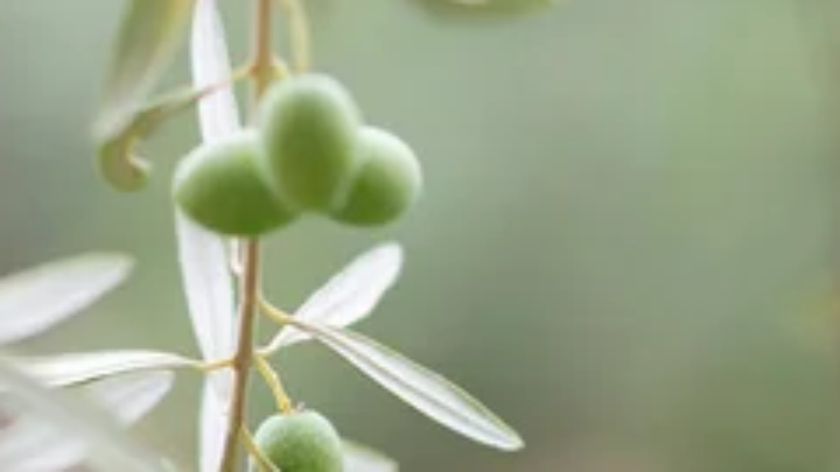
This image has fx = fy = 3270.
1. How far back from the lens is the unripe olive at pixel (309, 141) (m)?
0.438 metres.
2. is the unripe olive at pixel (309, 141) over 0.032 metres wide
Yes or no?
No.
